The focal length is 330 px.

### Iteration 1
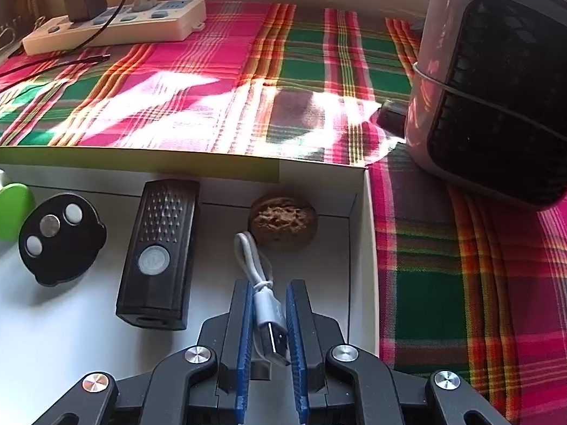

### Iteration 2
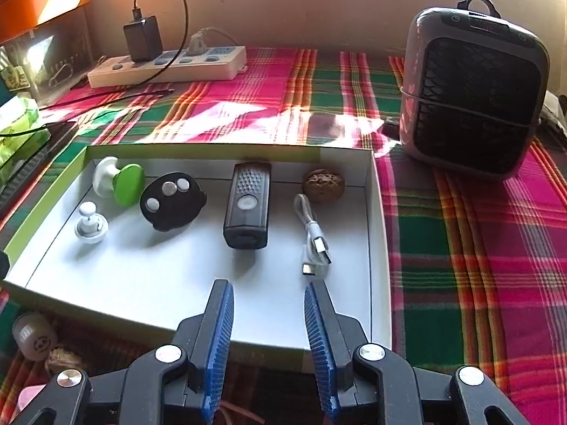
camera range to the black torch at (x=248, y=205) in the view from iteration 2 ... 211 mm
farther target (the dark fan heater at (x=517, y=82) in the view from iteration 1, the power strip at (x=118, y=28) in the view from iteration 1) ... the power strip
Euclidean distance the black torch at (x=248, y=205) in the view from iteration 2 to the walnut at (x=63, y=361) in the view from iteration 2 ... 145 mm
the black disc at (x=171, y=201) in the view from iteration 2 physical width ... 45 mm
